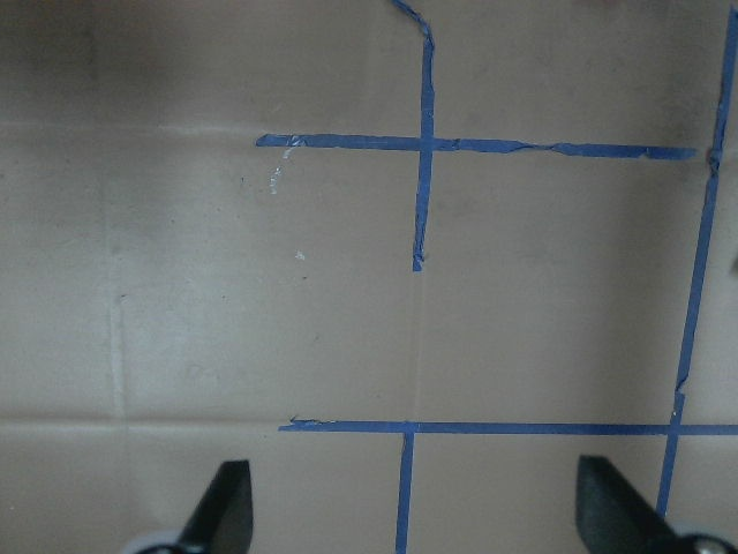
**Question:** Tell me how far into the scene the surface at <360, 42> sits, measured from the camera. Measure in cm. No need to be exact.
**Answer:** I'd say 41 cm.

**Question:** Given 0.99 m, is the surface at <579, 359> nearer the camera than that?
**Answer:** Yes

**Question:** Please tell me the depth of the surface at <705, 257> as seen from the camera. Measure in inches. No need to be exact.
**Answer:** 18 in or so.

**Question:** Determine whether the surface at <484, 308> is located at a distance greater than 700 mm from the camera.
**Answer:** No

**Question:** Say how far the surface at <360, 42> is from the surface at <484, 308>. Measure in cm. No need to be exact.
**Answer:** Straight line: 23 cm.

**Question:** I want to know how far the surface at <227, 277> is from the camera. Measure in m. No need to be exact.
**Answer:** Roughly 0.44 m from the viewpoint.

